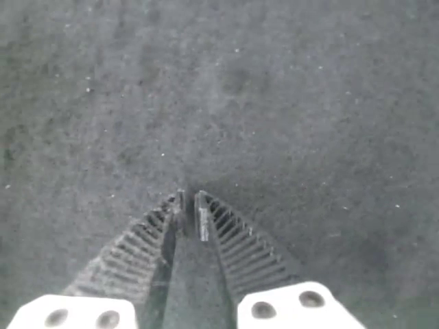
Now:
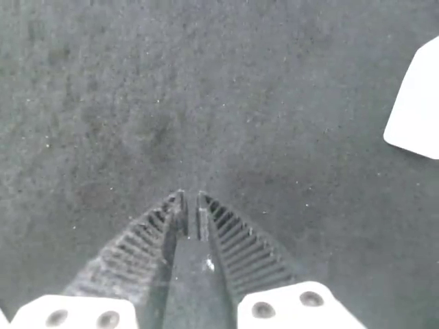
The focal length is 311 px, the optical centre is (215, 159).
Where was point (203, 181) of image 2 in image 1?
[277, 162]
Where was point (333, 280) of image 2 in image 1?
[410, 295]
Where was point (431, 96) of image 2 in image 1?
out of view
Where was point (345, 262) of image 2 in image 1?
[428, 277]
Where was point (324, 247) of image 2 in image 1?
[408, 257]
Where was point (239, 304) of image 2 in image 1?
on the gripper
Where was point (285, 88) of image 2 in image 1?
[405, 56]
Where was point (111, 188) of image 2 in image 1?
[162, 155]
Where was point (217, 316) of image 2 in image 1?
hidden
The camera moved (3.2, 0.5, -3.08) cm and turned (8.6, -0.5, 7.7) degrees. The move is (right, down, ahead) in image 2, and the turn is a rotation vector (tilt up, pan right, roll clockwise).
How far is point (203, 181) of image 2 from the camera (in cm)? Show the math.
In image 1: (277, 162)
Lens distortion: small
Without the rotation = (277, 162) rotated by (-8.6, 0.5, -7.7) degrees = (284, 200)
Shift in x = 284 − 203 = 81 px
Pixels from centre = 284 − 215 = 69 px
Depth = (focal length × move right − pixels from centre × move ahead) / shift = (311 × 3.2 − 69 × (-3.08)) / 81 = (995.2 − (-212.52)) / 81 = 1207.72 / 81 = 14.9 cm
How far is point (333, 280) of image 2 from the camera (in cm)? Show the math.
In image 1: (410, 295)
Lens distortion: small
Without the rotation = (410, 295) rotated by (-8.6, 0.5, -7.7) degrees = (450, 325)
Shift in x = 450 − 333 = 117 px
Pixels from centre = 450 − 215 = 235 px
Depth = (focal length × move right − pixels from centre × move ahead) / shift = (311 × 3.2 − 235 × (-3.08)) / 117 = (995.2 − (-723.8)) / 117 = 1719 / 117 = 14.7 cm
